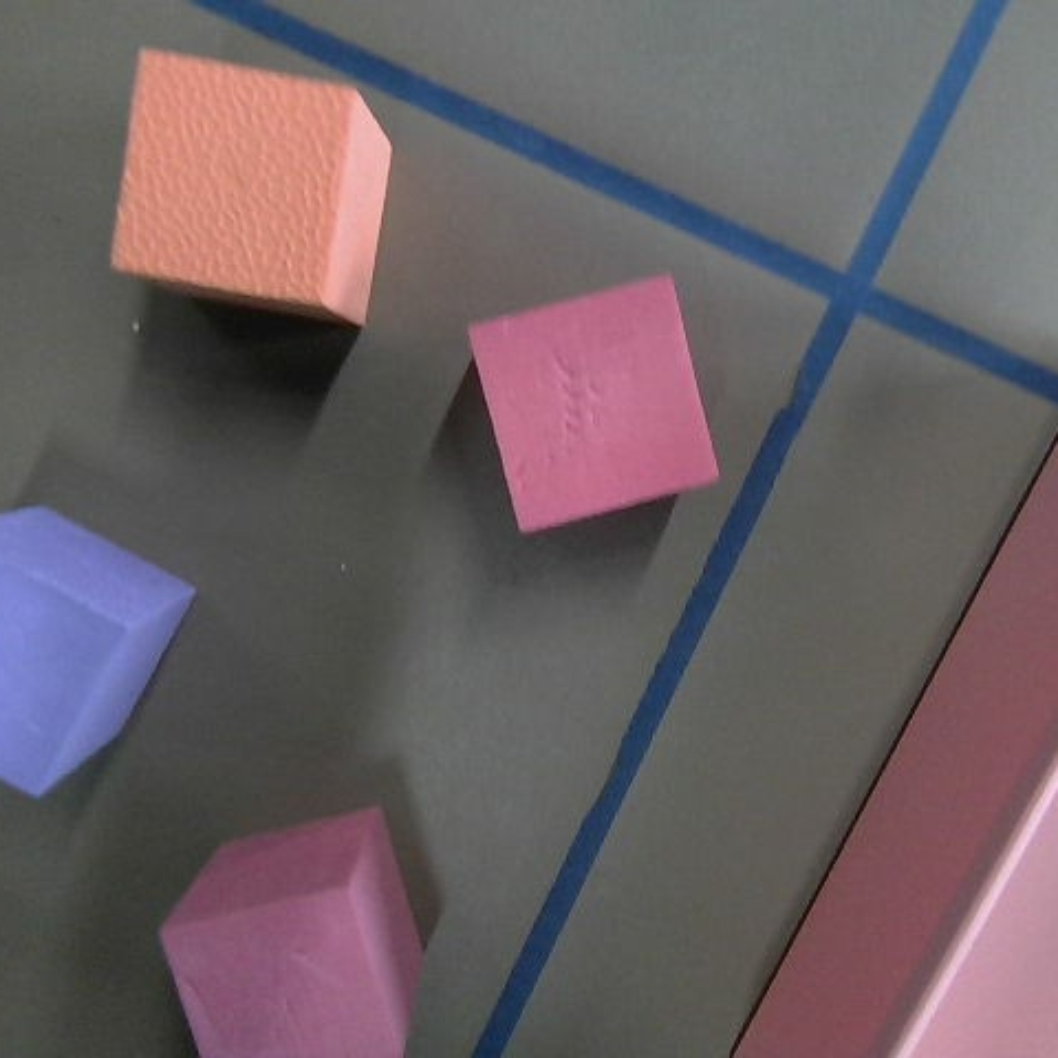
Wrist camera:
(1) More than 20 centimeters wide: is that true of the orange cube at 252,197?
1: Yes 2: No
Solution: 2
(2) What's the camera's distance to the purple cube at 31,629?
1: 14 centimeters 2: 29 centimeters 3: 59 centimeters
Solution: 2
(3) Based on this photo, what's the distance between the orange cube at 252,197 and the purple cube at 31,629?
1: 14 centimeters 2: 29 centimeters
Solution: 1
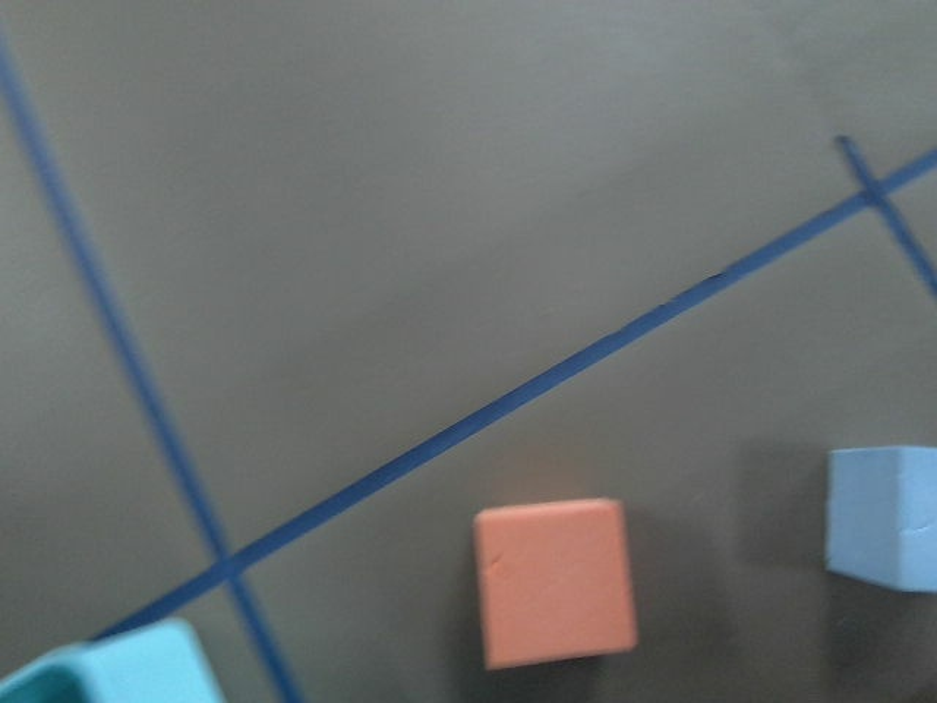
(4) What's the camera's distance to the orange cube?
1: 29 centimeters 2: 19 centimeters
Solution: 1
